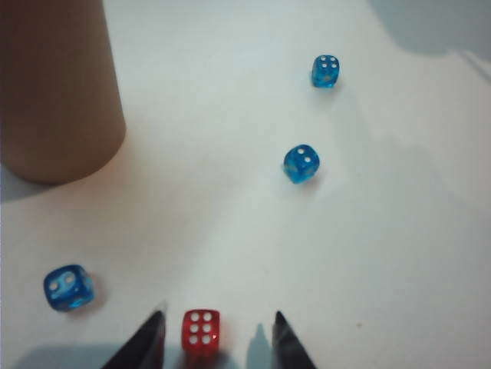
What would it take, sideways and vertically, for the arm to point at the red die near (x=201, y=331) (centimeters)? Return JSON. Use signs: + is right and down.
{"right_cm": -0.7, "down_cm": 1.3}

gripper has to go right for the nearby blue die near (x=70, y=287)? Return JSON.
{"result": false}

Estimate depth: the red die near (x=201, y=331). I need it in centimeters. Return JSON.
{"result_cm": 10.9}

